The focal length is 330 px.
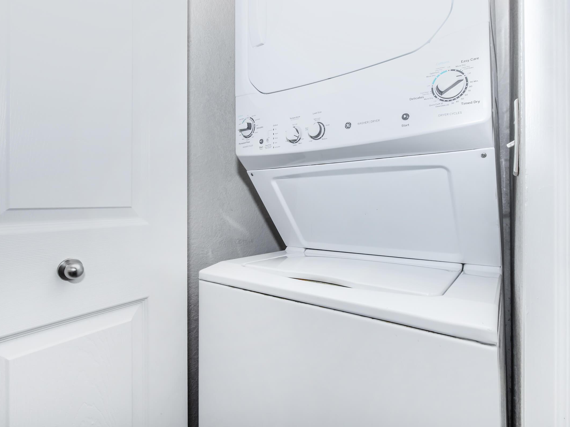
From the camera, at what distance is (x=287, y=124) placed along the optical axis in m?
0.94

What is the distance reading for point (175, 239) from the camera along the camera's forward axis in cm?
99

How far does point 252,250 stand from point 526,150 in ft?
3.38

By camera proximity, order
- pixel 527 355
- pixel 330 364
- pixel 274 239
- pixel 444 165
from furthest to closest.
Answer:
pixel 274 239 > pixel 444 165 > pixel 330 364 > pixel 527 355

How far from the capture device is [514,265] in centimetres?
89

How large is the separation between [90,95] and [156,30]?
0.29m

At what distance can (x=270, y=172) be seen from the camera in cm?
107

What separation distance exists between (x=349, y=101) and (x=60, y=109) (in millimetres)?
676

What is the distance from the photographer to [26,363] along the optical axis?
2.30 ft

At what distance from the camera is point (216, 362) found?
0.88m

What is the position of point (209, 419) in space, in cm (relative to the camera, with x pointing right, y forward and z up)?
(-21, 90, -57)

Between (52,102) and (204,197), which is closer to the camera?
(52,102)

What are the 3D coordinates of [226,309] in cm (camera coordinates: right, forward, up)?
(-15, 85, -25)

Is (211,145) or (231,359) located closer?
(231,359)

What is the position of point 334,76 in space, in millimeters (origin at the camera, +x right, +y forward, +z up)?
(130, 851, 360)

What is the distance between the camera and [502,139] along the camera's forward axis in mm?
1070

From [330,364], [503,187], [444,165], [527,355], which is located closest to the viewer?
[527,355]

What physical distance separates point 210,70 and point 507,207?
112 centimetres

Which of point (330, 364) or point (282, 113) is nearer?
point (330, 364)

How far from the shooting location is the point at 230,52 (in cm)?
118

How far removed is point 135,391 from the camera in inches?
34.9

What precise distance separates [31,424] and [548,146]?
1.02m

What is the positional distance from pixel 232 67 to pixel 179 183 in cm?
51
